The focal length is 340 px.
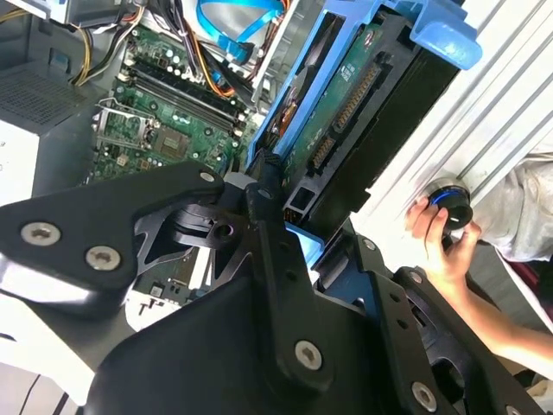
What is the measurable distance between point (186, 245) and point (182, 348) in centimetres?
4.8

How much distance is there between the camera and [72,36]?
398mm

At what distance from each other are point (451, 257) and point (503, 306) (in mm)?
1785

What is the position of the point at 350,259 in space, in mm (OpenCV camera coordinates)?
(27, 19, 121)

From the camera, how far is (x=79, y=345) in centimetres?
5.9

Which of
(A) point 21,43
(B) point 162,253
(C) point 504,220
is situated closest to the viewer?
(B) point 162,253

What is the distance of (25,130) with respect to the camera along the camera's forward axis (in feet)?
1.00

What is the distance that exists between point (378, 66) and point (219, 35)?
0.17m

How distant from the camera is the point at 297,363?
0.06m

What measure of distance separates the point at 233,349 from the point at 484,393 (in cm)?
6.2

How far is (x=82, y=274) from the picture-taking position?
0.203 feet

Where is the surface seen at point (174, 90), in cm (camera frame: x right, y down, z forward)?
(-12.1, -14.0, 41.5)

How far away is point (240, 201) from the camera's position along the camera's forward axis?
0.388 ft

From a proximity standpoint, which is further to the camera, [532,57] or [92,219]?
[532,57]

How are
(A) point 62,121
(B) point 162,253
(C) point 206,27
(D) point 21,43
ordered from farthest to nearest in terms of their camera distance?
(D) point 21,43 → (A) point 62,121 → (C) point 206,27 → (B) point 162,253

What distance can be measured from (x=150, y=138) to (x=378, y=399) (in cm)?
44.6

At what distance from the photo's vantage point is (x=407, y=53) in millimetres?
99

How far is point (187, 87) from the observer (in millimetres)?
412

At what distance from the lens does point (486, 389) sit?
0.08m

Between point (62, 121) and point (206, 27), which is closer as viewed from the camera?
point (206, 27)

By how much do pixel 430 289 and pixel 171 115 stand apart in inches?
15.70

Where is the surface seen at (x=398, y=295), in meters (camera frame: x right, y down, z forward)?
(0.035, 0.025, 0.096)

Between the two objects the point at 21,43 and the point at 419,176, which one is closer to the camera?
the point at 21,43
